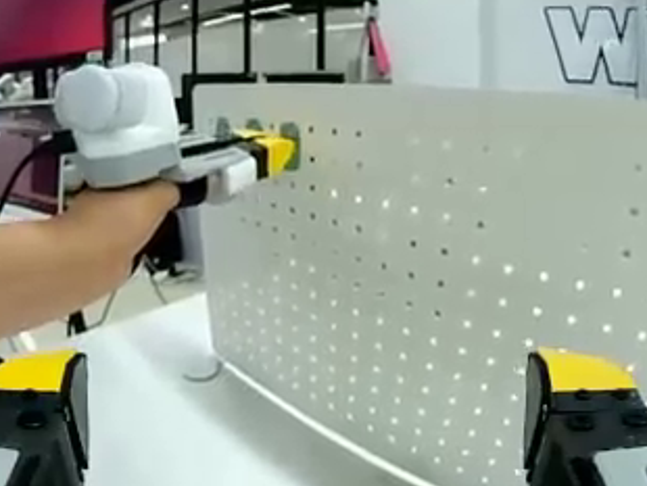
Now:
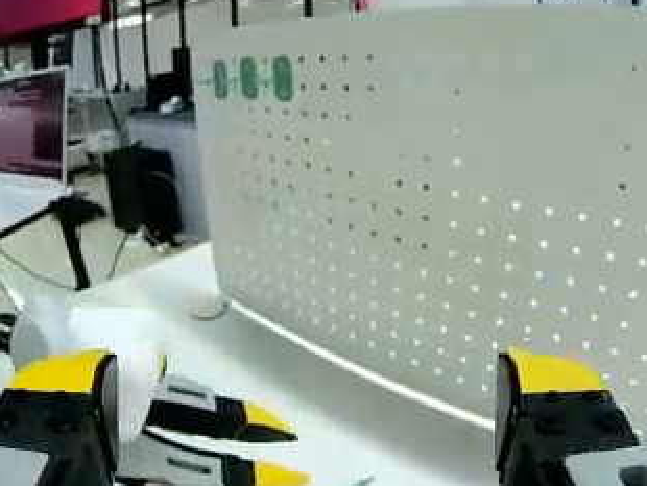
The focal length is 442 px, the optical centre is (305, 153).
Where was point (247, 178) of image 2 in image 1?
[247, 244]
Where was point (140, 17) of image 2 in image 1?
[153, 38]
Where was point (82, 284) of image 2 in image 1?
[74, 329]
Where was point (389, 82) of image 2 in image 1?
[409, 165]
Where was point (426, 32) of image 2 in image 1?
[455, 113]
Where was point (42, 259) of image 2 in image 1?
hidden
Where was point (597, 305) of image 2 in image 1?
hidden
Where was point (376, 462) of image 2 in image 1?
out of view
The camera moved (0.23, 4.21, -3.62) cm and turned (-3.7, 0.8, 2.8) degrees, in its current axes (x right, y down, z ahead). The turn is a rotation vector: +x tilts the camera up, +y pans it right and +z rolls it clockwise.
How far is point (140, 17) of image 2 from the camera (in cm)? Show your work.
Match in image 1: (153, 38)
Lens distortion: too large to triangulate
Depth by eye ≈ 526.9 cm
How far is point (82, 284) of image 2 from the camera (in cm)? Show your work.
Match in image 1: (74, 329)
Lens distortion: too large to triangulate
Depth by eye ≈ 90.1 cm
